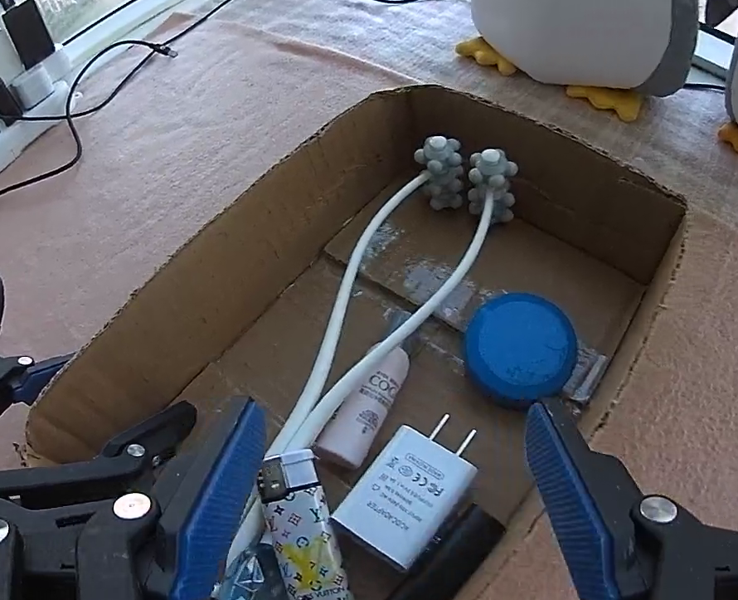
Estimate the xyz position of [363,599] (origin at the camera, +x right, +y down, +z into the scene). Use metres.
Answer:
(-0.003, 0.117, 0.175)

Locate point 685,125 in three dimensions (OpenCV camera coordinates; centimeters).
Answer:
(22.8, -12.4, 30.4)

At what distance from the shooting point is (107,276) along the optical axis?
0.959ft

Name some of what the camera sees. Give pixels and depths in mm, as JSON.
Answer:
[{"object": "black cylinder", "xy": [444, 565], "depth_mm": 162}, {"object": "white adapter", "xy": [409, 494], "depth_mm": 175}]

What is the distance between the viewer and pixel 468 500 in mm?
194

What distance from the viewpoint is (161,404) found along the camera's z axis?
0.231 meters

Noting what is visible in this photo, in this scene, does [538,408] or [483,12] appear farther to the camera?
[483,12]

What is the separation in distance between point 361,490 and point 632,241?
0.165m

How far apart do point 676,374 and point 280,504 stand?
0.607 ft

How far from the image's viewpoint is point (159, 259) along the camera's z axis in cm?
29.3

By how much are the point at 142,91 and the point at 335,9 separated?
0.667ft

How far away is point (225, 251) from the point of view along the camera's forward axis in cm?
22.6

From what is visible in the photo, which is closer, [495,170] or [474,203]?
[495,170]

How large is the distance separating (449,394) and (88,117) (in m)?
0.408

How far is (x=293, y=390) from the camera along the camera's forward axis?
9.14 inches

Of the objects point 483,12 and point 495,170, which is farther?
point 483,12

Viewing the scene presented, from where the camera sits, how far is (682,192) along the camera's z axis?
0.271 meters

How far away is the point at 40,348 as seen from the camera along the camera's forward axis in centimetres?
27.0
